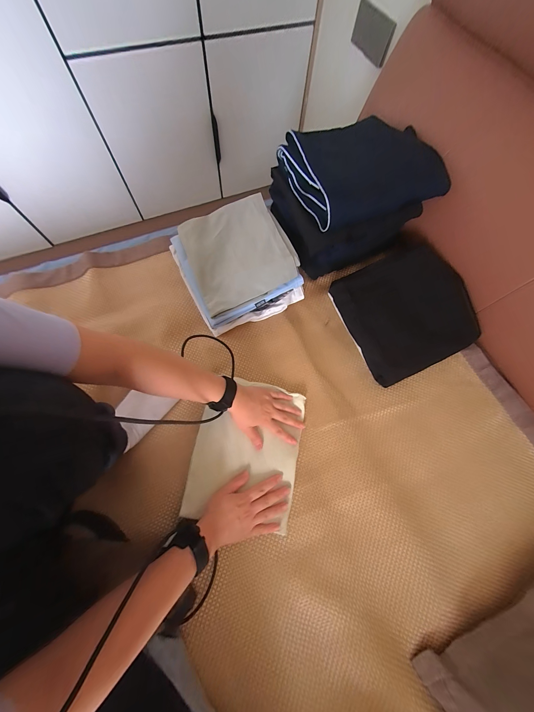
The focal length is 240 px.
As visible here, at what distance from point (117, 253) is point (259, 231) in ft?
1.188

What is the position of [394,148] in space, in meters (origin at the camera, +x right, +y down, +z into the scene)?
(0.258, -0.420, 0.494)

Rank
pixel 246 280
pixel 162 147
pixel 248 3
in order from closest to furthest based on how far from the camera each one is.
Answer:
pixel 246 280, pixel 248 3, pixel 162 147

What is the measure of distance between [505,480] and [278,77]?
1.417 m

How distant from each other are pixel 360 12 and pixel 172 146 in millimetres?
779

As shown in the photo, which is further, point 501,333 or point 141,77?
point 141,77

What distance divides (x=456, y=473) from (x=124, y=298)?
0.791m

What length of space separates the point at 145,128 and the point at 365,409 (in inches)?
52.09

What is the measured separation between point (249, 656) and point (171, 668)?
11.8 centimetres

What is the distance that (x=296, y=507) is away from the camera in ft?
1.470

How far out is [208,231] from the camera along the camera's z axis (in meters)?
0.561

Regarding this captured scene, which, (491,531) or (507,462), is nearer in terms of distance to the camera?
(491,531)

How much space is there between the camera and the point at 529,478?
1.555ft

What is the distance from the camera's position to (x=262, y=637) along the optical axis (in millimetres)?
383

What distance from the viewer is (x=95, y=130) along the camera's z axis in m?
0.993

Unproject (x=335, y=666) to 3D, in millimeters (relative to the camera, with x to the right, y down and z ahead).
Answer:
(106, 476, 374)

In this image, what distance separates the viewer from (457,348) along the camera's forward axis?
521mm

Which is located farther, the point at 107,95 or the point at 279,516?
the point at 107,95

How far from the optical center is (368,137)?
0.513 m

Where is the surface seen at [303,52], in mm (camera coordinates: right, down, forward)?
(128, -1068, 858)

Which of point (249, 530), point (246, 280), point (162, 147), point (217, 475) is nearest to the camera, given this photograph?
point (249, 530)

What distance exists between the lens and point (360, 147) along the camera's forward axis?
0.504 metres

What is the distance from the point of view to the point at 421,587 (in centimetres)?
40.8
